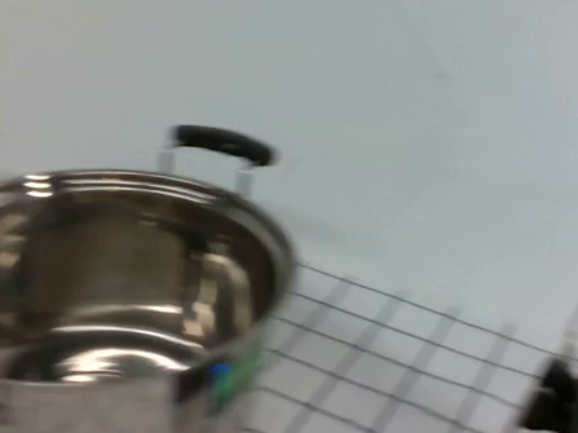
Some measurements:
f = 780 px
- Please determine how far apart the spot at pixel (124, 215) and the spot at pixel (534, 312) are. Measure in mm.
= 330
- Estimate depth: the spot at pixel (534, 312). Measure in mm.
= 625
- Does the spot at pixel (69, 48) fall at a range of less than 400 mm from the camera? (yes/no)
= No.
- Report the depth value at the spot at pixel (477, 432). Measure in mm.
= 536
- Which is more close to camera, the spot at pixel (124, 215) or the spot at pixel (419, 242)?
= spot at pixel (124, 215)
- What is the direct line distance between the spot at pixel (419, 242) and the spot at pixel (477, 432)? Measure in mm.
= 165
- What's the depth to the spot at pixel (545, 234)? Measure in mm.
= 592
